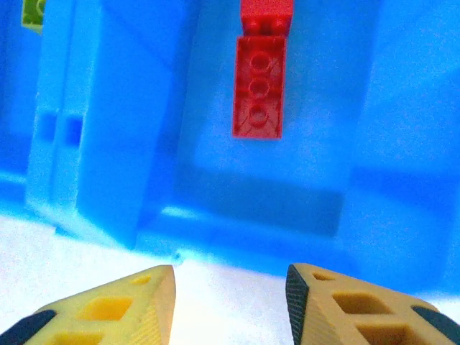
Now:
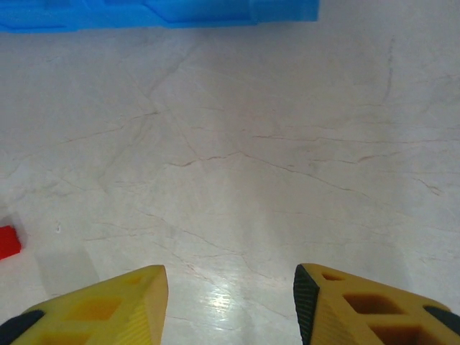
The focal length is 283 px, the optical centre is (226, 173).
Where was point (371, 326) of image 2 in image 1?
on the gripper
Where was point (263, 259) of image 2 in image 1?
out of view
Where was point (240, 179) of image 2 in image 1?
out of view
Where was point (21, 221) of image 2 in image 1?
out of view
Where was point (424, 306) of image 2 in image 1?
on the gripper
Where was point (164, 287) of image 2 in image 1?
on the gripper
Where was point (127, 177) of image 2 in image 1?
out of view
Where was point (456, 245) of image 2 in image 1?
out of view
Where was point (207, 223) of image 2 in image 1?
out of view
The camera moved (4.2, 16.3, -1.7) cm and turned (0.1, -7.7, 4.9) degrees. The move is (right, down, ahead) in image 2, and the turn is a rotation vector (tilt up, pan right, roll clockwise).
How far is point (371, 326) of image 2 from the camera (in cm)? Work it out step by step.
Same point in image 1: it moves with the camera, so can't triangulate
Depth by eye ≈ 5.7 cm
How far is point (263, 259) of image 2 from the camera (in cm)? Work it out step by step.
Same point in image 1: out of view, so can't triangulate
Depth by eye ≈ 23.3 cm
